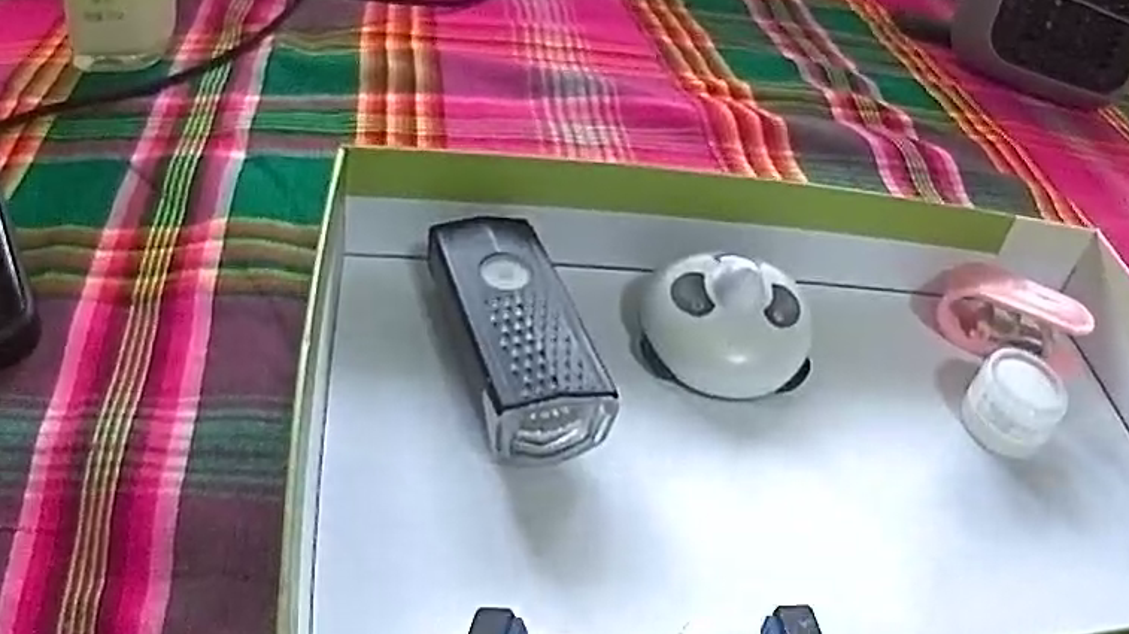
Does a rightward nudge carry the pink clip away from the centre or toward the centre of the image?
away from the centre
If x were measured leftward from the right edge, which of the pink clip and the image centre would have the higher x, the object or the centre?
the centre
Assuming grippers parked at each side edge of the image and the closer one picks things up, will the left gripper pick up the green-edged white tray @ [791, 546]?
no
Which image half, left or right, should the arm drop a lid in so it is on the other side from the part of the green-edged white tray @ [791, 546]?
left
